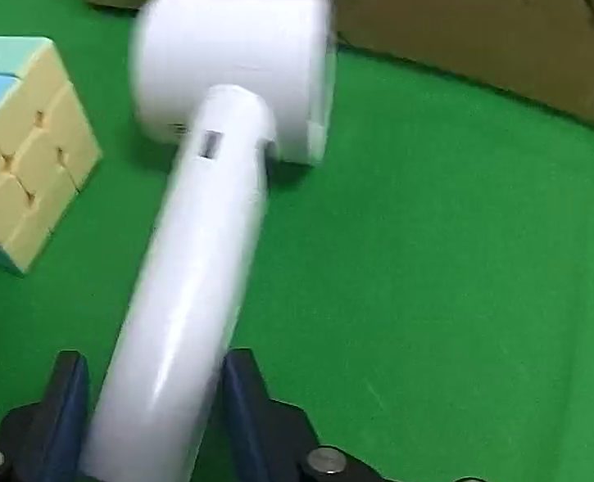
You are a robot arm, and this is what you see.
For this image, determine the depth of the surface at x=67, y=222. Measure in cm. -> Roughly 17.0 centimeters from the viewpoint.
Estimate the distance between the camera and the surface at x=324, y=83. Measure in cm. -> About 16.9 centimeters from the camera.
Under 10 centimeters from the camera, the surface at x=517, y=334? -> no
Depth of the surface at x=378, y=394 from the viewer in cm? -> That's 13.9 centimeters.
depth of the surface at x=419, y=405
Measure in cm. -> The surface at x=419, y=405 sits about 13.7 centimeters away.
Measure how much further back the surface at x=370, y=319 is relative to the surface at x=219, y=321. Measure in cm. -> My estimate is 3.1 centimeters.
